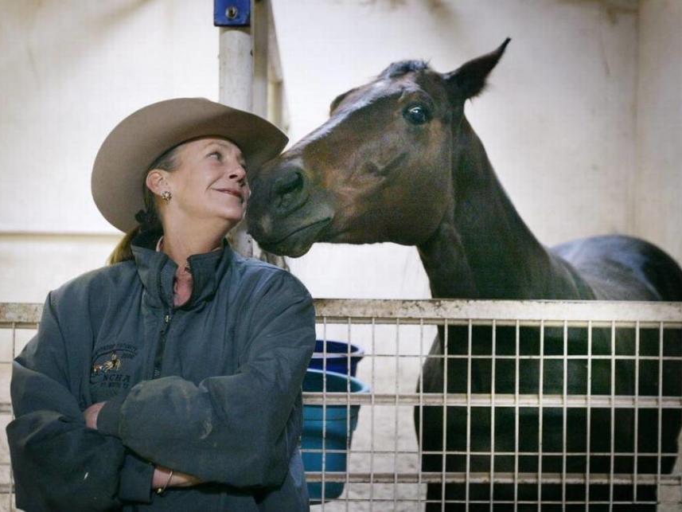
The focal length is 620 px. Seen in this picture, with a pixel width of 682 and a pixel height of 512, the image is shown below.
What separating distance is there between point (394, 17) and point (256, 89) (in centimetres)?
367

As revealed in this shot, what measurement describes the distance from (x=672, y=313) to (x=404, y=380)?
14.3ft

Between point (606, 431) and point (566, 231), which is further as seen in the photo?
point (566, 231)

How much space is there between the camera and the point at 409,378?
5.83 metres

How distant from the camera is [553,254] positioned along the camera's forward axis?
2.50 m

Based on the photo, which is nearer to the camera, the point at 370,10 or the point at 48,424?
the point at 48,424

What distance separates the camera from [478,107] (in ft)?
19.0

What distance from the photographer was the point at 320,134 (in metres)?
1.92

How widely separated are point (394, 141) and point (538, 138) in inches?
168

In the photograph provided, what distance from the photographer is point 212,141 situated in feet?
4.77

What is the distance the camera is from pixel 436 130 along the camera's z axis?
2069 mm

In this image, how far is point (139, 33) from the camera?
6.07 metres

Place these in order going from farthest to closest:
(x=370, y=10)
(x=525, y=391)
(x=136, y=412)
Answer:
(x=370, y=10) → (x=525, y=391) → (x=136, y=412)

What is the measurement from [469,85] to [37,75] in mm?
5333

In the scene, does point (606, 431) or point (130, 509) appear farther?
point (606, 431)

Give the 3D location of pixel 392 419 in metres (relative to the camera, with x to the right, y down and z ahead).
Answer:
(0.42, 1.32, 5.06)

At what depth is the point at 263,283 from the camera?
131 cm

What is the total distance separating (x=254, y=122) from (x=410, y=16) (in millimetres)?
4432

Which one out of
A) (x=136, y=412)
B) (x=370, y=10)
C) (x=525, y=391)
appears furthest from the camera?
(x=370, y=10)

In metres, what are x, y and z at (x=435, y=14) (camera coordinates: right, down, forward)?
(0.85, -2.16, 5.61)

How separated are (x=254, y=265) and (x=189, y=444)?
0.45 m

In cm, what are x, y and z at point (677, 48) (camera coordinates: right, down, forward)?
(277, -171, 521)

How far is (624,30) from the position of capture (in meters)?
5.84
